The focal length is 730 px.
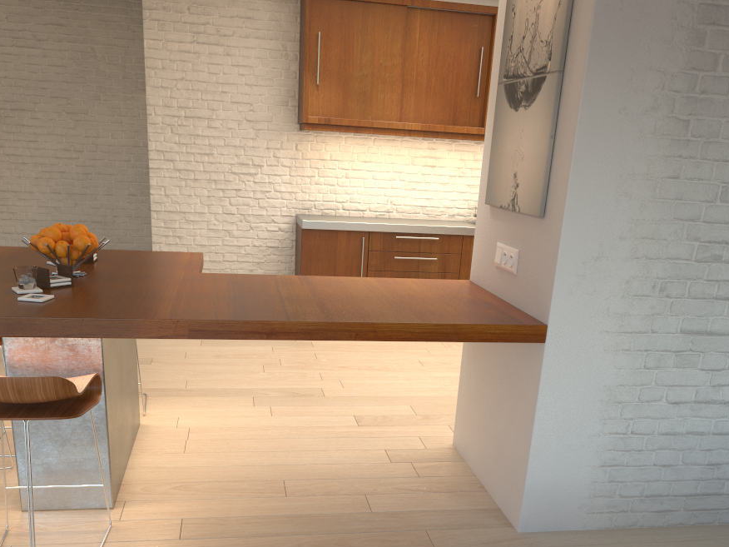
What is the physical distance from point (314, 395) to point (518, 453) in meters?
1.88

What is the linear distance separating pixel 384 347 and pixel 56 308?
357 centimetres

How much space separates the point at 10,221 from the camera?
811 centimetres

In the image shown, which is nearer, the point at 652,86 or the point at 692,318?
the point at 652,86

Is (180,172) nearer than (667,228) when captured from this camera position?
No

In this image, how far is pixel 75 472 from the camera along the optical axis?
2953 mm

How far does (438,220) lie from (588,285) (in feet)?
14.7

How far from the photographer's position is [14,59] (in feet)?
25.9

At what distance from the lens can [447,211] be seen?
289 inches

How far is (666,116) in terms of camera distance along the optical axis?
9.15 feet

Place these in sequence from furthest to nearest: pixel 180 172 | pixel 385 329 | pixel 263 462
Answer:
1. pixel 180 172
2. pixel 263 462
3. pixel 385 329

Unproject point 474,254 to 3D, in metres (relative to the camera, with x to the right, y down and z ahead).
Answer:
(0.56, -0.09, 3.76)

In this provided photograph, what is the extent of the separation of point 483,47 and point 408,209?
1541mm

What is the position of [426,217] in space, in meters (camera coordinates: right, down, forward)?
(0.61, -0.53, 7.31)

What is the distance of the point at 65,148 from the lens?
8.10 m

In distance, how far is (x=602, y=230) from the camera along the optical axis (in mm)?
2819

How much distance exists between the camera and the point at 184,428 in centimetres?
397

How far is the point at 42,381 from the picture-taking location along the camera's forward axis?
235cm

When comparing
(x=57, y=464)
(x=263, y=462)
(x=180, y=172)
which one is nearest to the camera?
(x=57, y=464)

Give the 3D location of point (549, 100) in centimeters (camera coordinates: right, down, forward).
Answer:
(70, -64, 292)

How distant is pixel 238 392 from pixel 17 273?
199 cm

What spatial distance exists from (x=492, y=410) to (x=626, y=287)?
2.89 ft

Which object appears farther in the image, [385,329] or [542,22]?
[542,22]
